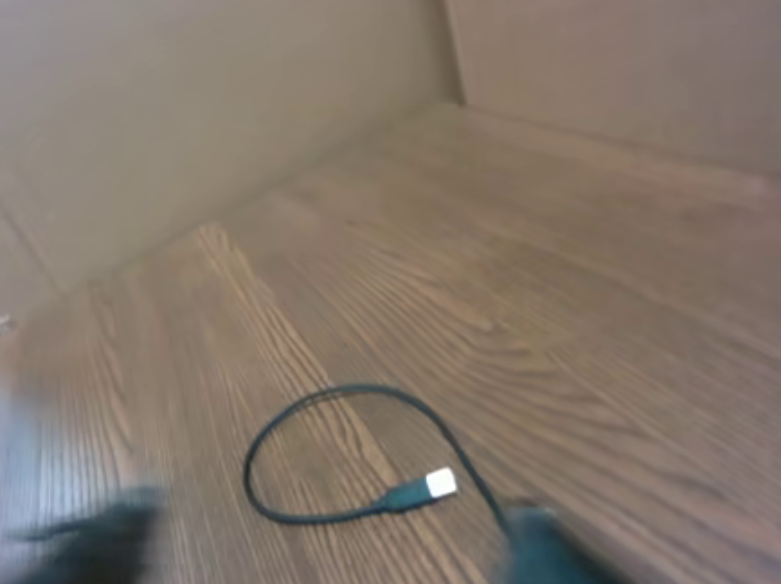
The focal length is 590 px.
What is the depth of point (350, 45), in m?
0.81
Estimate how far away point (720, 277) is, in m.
0.39
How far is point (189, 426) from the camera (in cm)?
46.2
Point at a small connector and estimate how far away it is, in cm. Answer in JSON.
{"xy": [436, 486], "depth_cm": 33.6}
